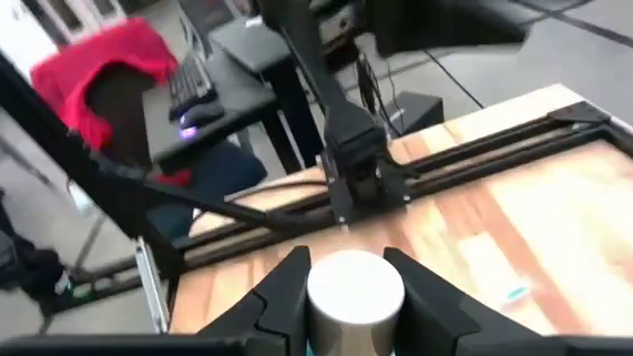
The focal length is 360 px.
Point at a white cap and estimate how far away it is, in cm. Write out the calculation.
Location: (356, 291)
Edge pixels: (310, 313), (397, 313)
Apparent size = 397 − 310 = 87 px
Physical size ≈ 1.9 cm
Distance from the camera = focal length × physical size ÷ apparent size = 360 × 1.9 ÷ 87 = 7.9 cm
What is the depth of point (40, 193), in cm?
326.5
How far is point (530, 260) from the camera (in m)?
0.445
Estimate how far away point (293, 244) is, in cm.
60.1
